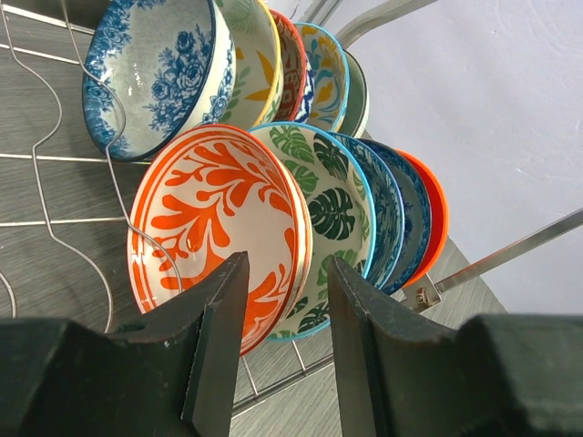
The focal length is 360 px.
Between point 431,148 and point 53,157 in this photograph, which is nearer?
point 53,157

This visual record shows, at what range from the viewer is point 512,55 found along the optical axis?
0.507 m

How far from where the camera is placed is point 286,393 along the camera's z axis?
0.255m

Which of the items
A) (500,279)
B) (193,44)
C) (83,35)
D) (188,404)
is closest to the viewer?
(188,404)

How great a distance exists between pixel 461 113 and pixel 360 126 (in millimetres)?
367

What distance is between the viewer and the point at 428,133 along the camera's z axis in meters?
0.604

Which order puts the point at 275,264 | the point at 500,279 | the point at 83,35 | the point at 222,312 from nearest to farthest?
1. the point at 222,312
2. the point at 275,264
3. the point at 83,35
4. the point at 500,279

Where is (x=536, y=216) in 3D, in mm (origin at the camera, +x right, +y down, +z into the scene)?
(382, -6, 551)

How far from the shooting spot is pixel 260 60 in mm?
264

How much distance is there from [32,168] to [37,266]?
0.070 meters

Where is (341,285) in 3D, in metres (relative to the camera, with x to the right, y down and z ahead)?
(0.014, 0.019, 0.105)

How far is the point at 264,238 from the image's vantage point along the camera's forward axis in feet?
0.675

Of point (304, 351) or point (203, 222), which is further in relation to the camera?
point (304, 351)

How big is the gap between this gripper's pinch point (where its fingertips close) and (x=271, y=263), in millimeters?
52

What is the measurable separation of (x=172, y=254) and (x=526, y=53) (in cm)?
55.6

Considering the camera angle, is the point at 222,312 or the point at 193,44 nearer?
the point at 222,312

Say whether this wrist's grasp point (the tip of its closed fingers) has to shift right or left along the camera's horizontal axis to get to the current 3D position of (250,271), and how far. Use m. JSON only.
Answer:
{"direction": "left", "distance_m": 0.021}

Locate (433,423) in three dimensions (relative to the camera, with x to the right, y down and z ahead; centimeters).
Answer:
(1.9, 2.8, 4.8)

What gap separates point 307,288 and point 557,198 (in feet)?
1.634

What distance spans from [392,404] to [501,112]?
0.595m

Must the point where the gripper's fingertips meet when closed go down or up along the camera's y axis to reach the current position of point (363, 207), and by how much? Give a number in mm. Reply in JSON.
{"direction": "up", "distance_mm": 23}

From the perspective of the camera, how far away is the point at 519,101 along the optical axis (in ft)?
1.704

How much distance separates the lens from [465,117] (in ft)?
1.855

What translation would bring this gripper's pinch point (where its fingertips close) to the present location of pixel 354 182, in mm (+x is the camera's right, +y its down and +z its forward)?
(34, -36, 33)

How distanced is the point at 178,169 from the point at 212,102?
1.64 inches

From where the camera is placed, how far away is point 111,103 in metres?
0.242

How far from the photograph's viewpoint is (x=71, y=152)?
25.2 centimetres
